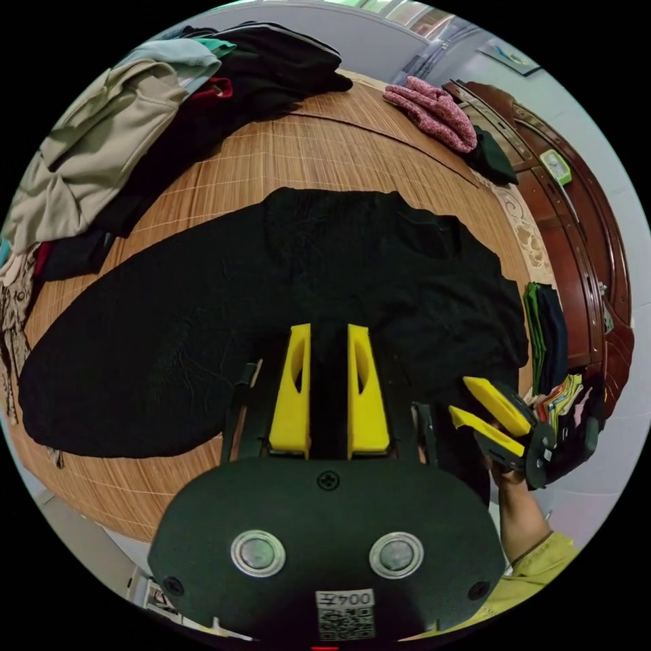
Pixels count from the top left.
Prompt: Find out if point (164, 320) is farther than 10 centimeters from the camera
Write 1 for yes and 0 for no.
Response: 1

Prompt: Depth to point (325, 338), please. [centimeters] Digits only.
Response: 20.5

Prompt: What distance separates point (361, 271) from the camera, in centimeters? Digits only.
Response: 23.6

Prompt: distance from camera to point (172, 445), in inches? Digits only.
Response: 5.5

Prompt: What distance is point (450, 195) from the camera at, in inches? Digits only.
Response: 14.6

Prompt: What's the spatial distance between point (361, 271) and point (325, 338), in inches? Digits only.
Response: 4.0

